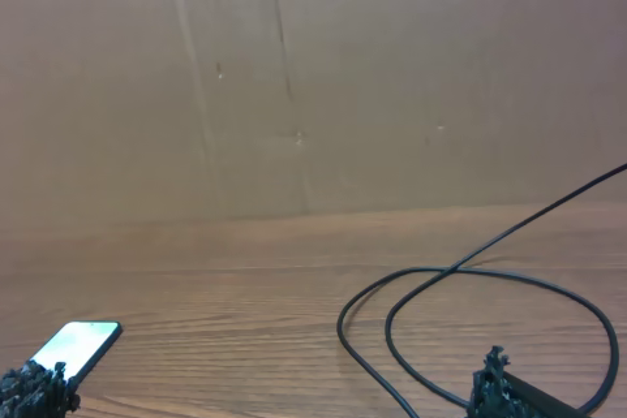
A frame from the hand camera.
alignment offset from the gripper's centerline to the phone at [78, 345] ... left by 200 millimetres; down by 216 millimetres
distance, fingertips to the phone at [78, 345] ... 402 millimetres
